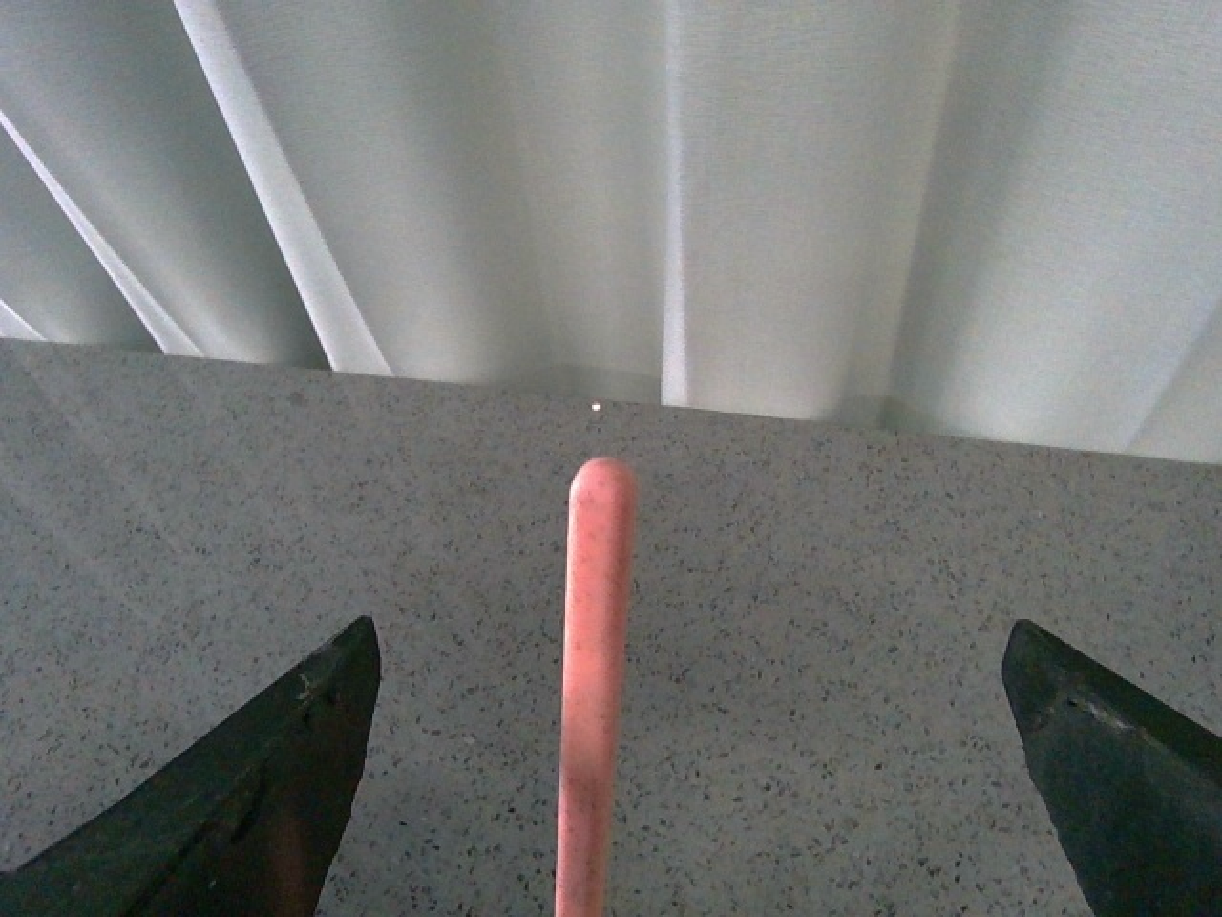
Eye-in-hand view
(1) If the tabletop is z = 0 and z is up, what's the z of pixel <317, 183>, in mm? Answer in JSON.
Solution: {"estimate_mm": 127}
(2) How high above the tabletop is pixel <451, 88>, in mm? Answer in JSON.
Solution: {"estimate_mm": 157}
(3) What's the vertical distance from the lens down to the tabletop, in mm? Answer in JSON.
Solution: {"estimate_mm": 276}
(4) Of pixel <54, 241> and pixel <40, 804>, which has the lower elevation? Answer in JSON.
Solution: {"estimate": "pixel <40, 804>"}
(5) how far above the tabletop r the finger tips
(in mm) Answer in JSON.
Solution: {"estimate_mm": 187}
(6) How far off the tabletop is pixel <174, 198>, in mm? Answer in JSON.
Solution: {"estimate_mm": 109}
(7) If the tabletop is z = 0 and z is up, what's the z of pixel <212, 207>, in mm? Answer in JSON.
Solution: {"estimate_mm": 99}
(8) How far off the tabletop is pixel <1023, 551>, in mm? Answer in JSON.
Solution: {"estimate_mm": 0}
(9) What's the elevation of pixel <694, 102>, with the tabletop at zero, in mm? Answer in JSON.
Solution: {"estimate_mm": 162}
